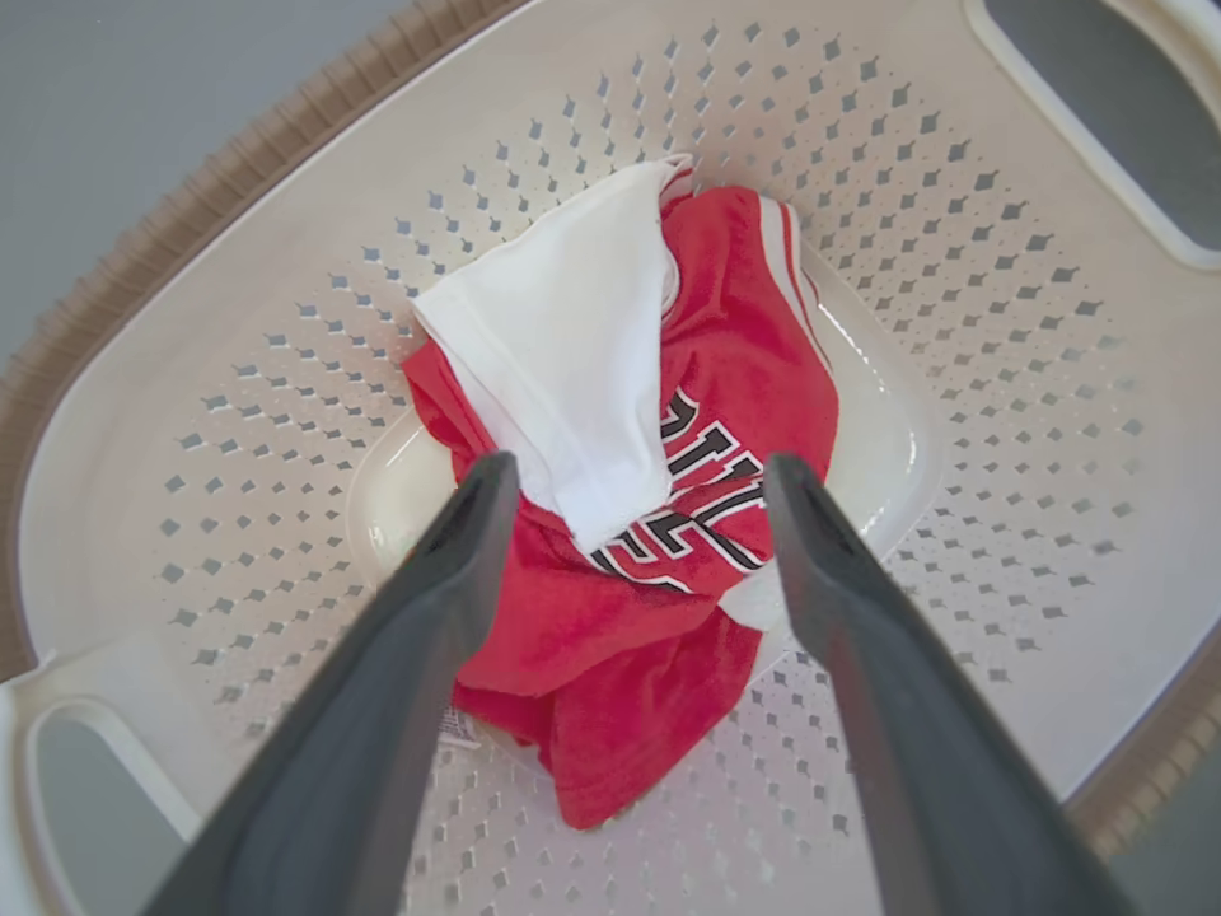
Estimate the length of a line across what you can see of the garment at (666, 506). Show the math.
Real size ≈ 21.9 cm
Endpoints: (557, 796), (780, 205)
Size in the image = √((780 - 557)² + (796 - 205)²) = 632 px
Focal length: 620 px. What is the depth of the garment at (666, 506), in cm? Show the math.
Distance = focal length · real size / size in the image = 620 · 21.9 / 632 = 21.5 cm
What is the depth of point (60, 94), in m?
0.263
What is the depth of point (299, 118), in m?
0.136
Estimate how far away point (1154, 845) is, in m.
0.278
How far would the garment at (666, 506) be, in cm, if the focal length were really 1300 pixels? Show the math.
Distance = focal length · real size / size in the image = 1300 · 21.9 / 632 = 45.0 cm
